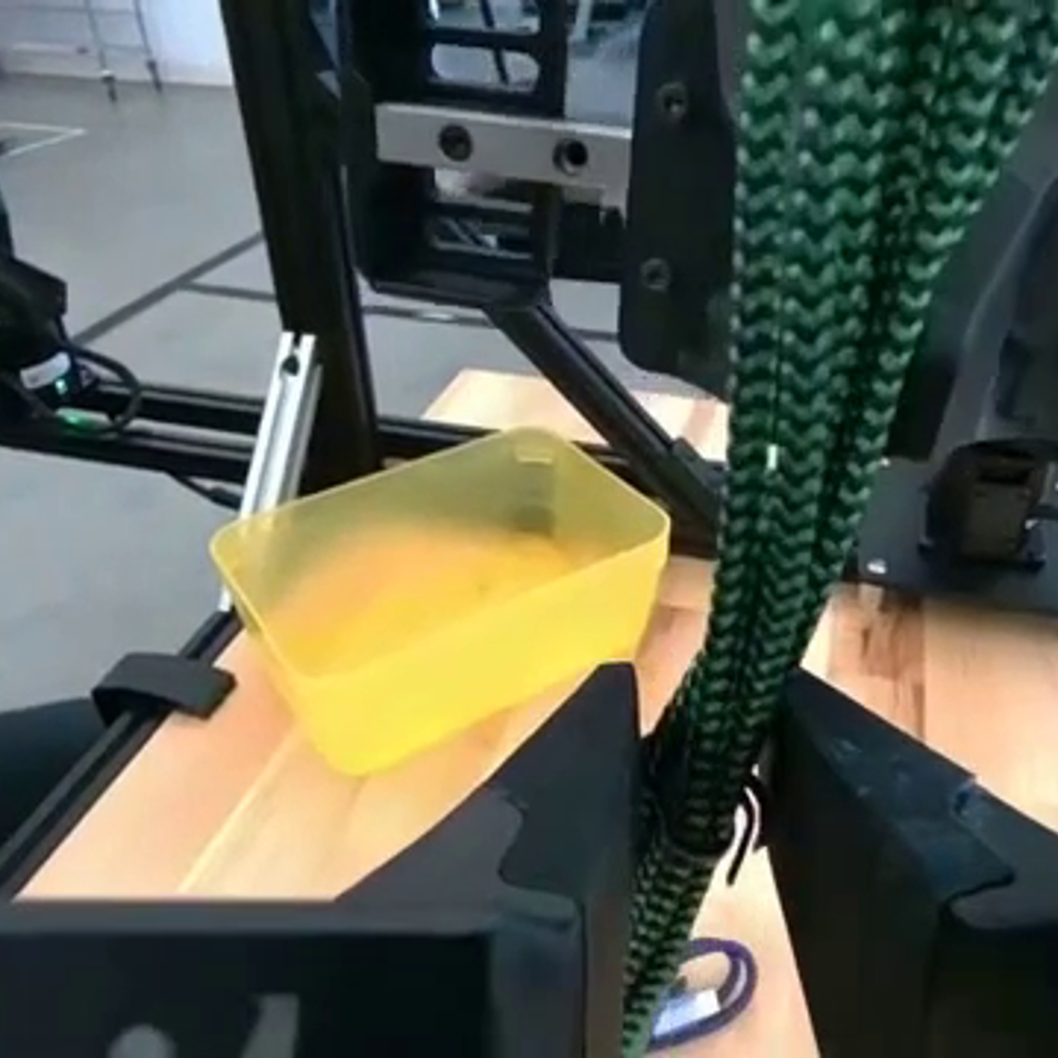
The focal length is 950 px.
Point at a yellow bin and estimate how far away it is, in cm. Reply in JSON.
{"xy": [442, 586], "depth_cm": 50.2}
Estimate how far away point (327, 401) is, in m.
0.52
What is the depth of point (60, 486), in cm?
198.8
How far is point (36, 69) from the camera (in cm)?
483.0
